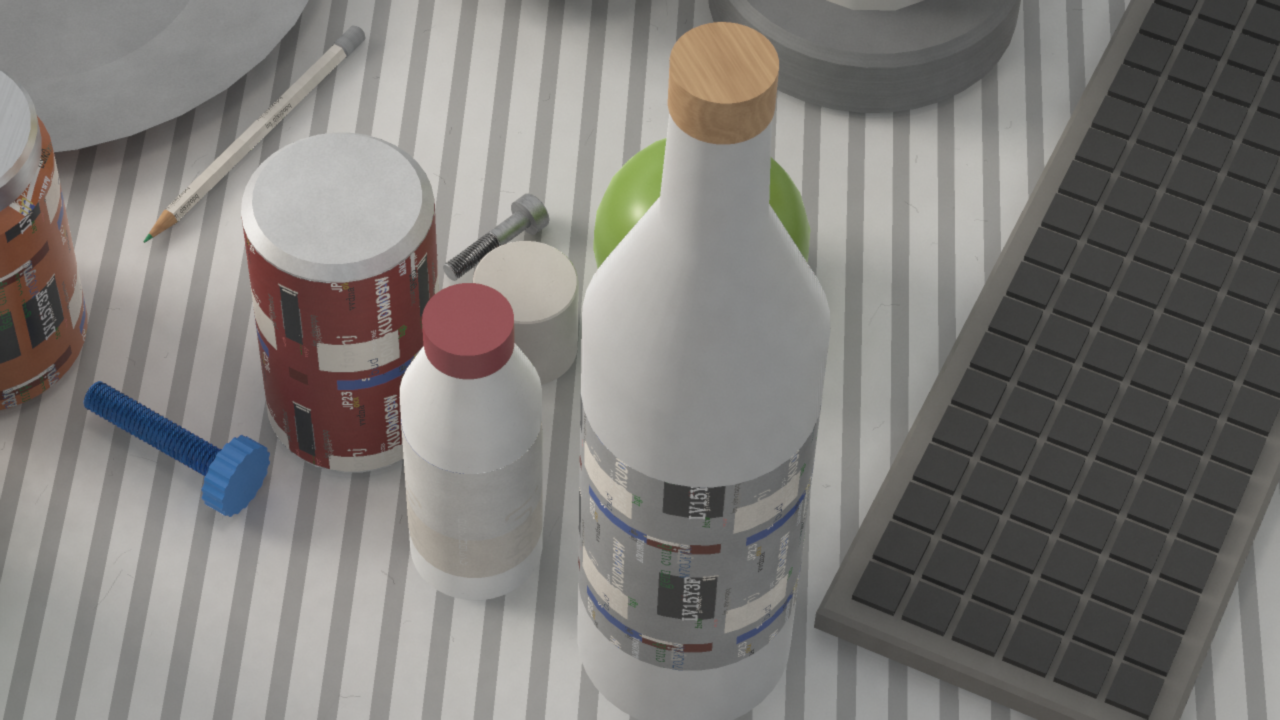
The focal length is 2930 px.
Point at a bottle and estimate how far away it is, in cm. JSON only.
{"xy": [472, 447], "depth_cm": 97.4}
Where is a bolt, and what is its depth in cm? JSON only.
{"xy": [518, 222], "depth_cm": 114.0}
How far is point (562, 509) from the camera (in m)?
1.074
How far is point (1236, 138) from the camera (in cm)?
117.1
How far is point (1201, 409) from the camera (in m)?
1.089
